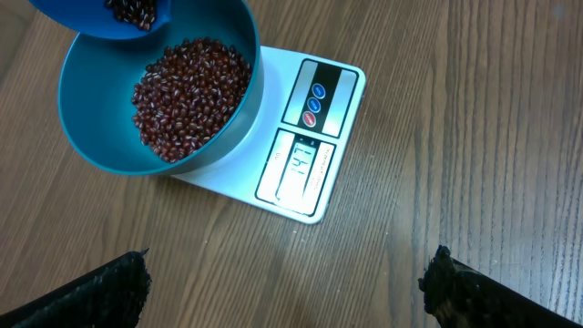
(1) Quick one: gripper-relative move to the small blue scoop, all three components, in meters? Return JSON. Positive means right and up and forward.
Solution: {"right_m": -0.168, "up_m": 0.077, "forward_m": 0.195}
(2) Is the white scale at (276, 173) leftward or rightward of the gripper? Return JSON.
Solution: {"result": "left"}
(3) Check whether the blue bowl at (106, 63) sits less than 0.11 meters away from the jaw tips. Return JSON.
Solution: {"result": false}
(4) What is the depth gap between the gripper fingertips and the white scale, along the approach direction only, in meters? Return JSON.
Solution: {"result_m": 0.165}
